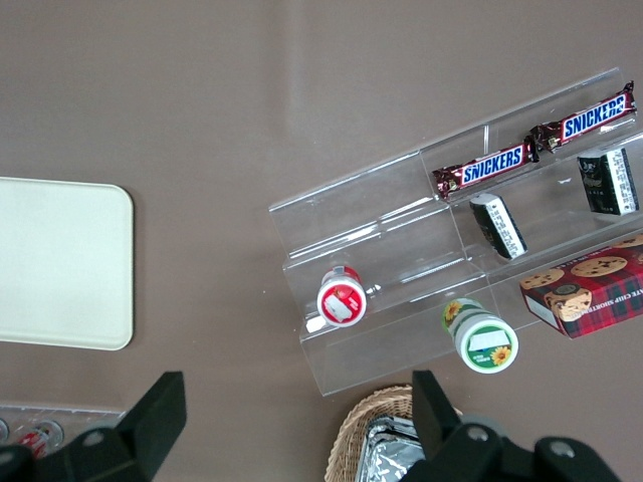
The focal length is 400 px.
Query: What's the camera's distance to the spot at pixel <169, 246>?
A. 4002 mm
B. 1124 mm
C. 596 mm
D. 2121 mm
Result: C. 596 mm
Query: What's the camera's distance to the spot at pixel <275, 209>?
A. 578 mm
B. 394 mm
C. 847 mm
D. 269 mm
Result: A. 578 mm
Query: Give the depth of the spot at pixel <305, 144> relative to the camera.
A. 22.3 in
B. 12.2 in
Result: A. 22.3 in
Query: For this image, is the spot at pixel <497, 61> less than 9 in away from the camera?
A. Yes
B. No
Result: B. No
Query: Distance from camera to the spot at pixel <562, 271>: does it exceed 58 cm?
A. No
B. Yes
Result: A. No
